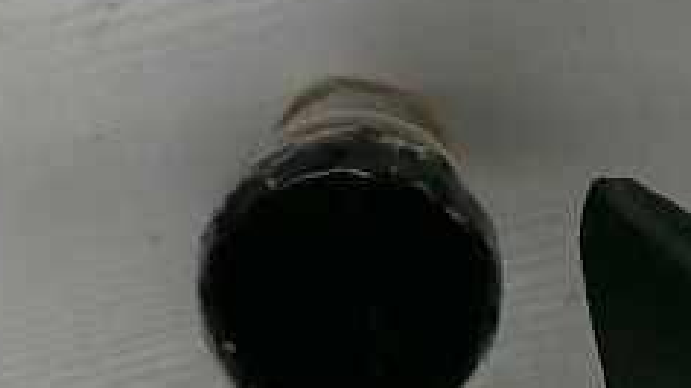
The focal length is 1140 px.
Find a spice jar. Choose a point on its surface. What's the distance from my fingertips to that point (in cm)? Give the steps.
Where the fingertips would meet: pixel (273, 198), depth ≈ 14.9 cm
Spice jar: pixel (354, 301), depth ≈ 14.7 cm
Ahead = object depth - fingertip depth = 14.7 - 14.9 = -0.2 cm
Right of the fingertips ≈ 1.0 cm
Down from the fingertips ≈ 1.3 cm
Distance = sqrt(ahead^2 + right^2 + down^2) = sqrt((-0.2)^2 + 1.0^2 + 1.3^2) = 1.7 cm
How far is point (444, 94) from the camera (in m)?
0.25
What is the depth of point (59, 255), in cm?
25.6
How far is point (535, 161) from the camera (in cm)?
25.0
